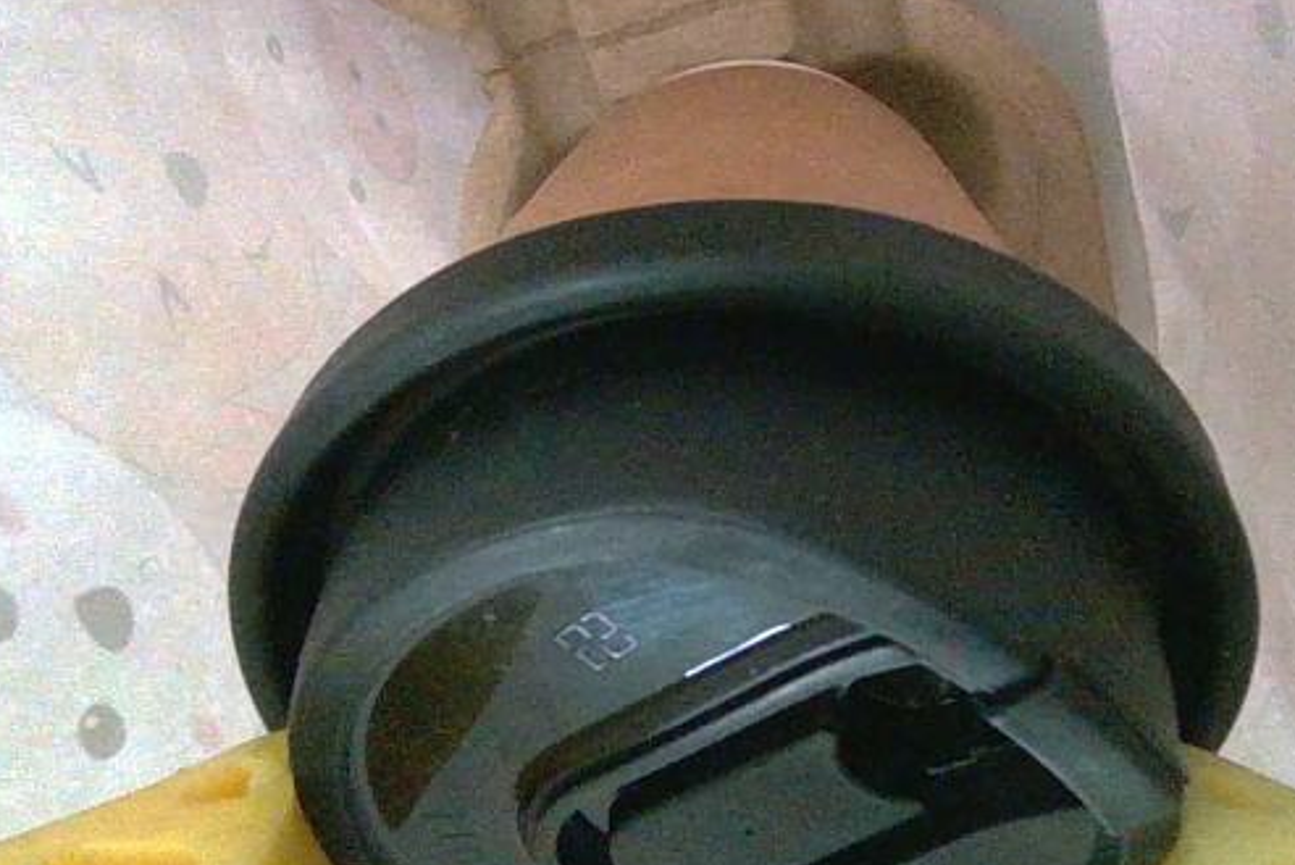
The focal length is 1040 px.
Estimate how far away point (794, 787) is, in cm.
8.2
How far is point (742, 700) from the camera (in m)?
0.074
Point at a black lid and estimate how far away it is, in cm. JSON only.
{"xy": [744, 587], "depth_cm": 7.0}
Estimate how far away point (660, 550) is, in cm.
6.5
